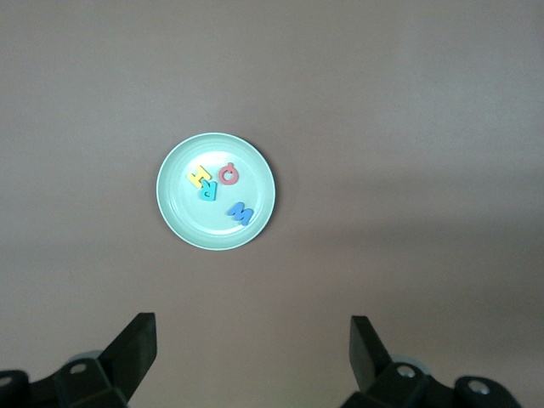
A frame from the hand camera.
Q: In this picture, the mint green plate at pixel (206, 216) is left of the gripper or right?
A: left
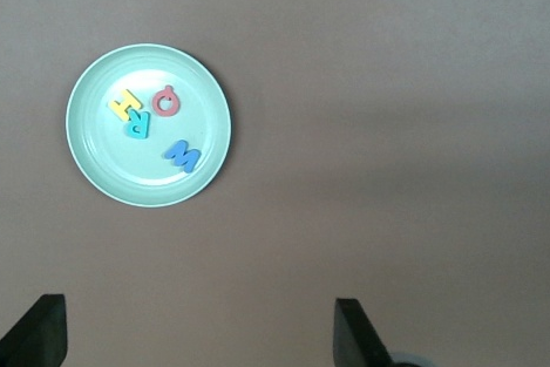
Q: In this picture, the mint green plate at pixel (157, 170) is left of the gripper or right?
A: left
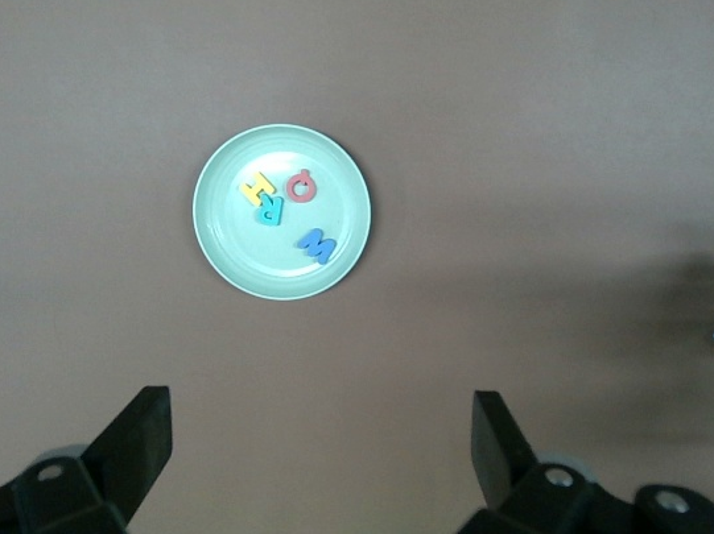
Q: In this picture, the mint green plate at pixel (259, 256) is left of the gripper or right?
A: left
